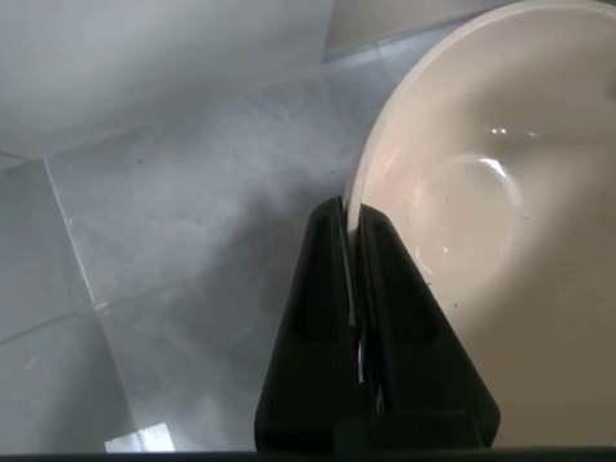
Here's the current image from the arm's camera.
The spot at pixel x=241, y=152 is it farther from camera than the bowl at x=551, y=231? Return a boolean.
True
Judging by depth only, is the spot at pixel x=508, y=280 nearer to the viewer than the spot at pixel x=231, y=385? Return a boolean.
True
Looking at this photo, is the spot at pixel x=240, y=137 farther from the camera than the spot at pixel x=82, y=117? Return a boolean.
True
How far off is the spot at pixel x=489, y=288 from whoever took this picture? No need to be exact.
17cm.
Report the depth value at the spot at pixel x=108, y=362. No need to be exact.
65cm.
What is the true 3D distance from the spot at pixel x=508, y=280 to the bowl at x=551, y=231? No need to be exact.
3cm.
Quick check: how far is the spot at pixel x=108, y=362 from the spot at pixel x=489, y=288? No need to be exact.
64cm.
